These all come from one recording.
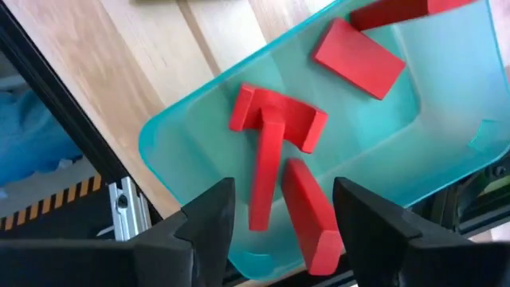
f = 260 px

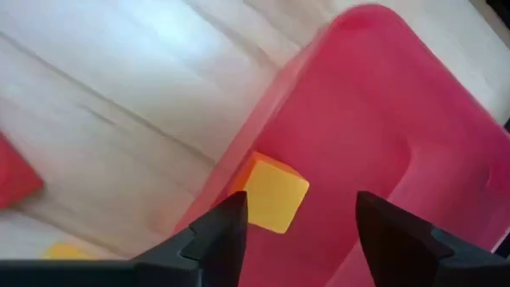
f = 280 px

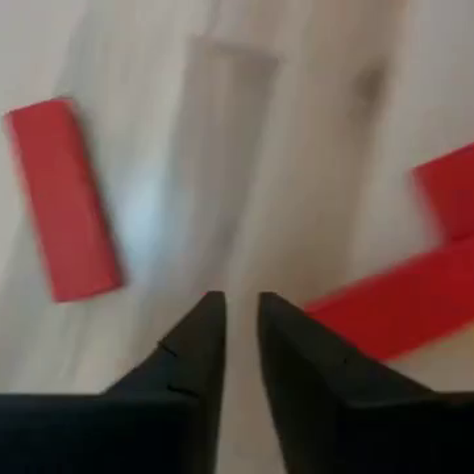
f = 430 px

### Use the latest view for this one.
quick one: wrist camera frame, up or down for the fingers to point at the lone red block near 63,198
up

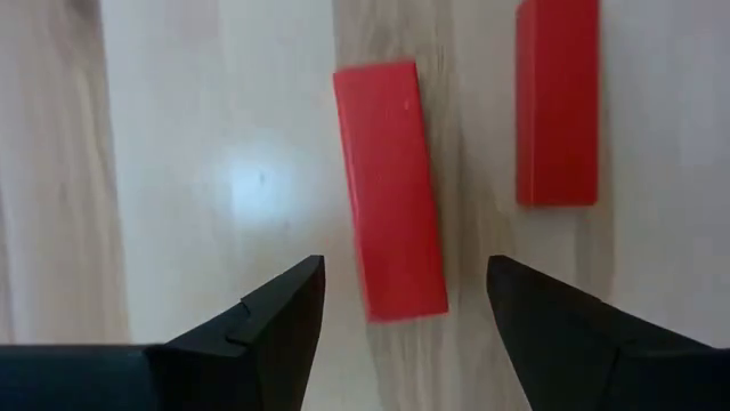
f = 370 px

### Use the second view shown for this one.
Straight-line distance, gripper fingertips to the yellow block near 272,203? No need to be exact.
approximately 30mm

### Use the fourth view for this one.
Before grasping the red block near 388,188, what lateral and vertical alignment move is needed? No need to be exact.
left 4mm, then up 19mm

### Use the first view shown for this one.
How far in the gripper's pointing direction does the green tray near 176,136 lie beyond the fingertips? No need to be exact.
approximately 90mm

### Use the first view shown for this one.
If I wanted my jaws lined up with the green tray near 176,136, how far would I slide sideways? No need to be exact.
left 73mm

